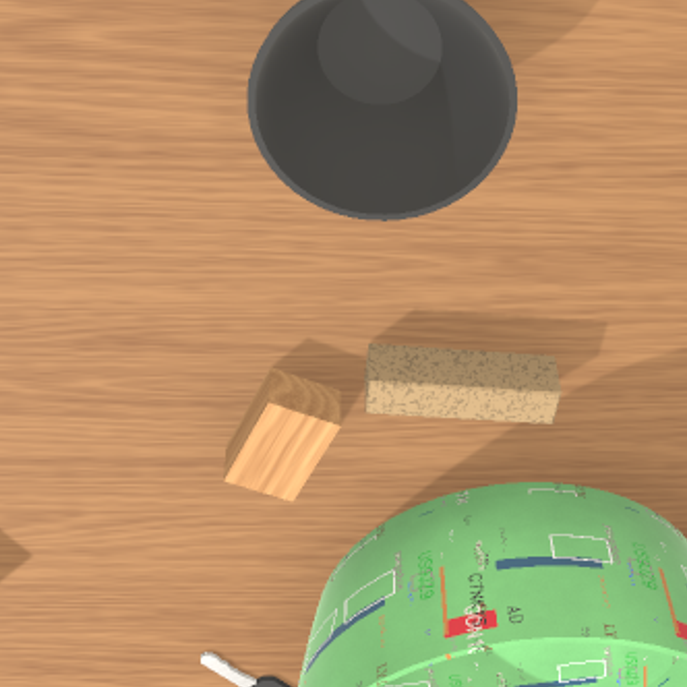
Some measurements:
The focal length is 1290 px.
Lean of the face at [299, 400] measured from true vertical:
1°
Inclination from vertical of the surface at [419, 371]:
0°
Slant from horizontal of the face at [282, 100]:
64°
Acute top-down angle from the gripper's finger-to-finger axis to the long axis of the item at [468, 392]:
7°
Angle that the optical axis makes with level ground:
50°
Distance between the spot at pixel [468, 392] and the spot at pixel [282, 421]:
7.2cm
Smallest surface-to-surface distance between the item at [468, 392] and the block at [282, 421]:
1.3cm
